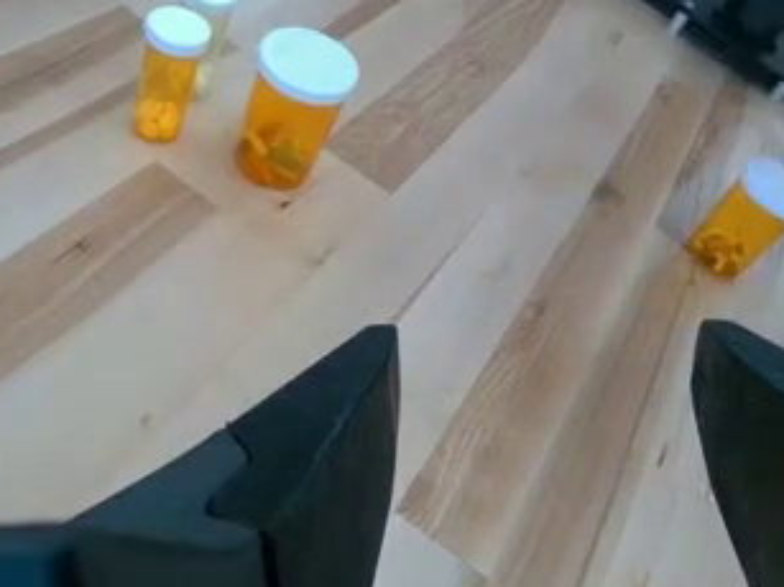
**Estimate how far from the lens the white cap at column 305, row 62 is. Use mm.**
about 363 mm

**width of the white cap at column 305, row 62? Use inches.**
about 1.8 in

